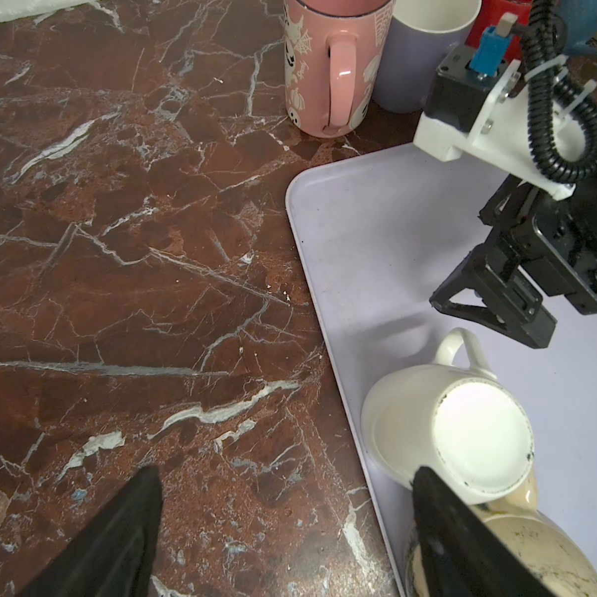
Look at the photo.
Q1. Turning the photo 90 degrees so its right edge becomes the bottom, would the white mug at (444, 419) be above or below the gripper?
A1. below

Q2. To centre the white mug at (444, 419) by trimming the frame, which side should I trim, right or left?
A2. left

